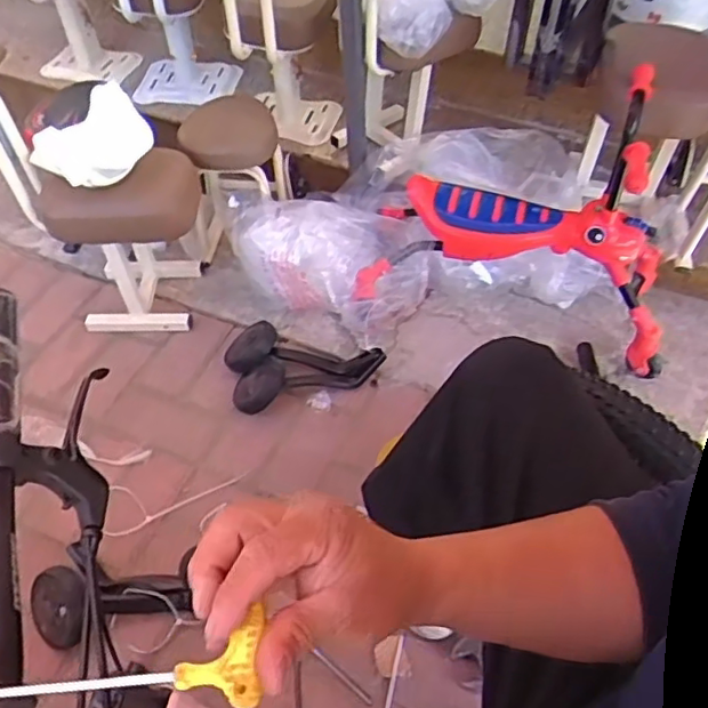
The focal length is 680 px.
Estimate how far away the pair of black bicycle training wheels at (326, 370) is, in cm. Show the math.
Endpoints: (232, 393), (386, 355)
Real size ≈ 29.1 cm
Size in pixels = √((386 − 232)² + (393 − 355)²) = 159 px
Depth = focal length × real size ÷ size in pixels = 680 × 29.1 ÷ 159 = 124.5 cm
